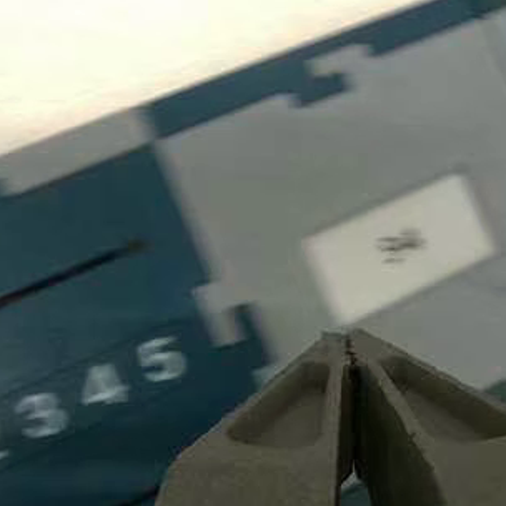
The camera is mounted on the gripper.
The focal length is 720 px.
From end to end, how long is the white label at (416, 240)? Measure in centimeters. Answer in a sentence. It measures roughly 5.0 cm.
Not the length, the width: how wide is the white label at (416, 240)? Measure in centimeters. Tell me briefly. 2.5 cm, roughly.
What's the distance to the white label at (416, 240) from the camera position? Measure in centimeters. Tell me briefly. About 19.5 cm.
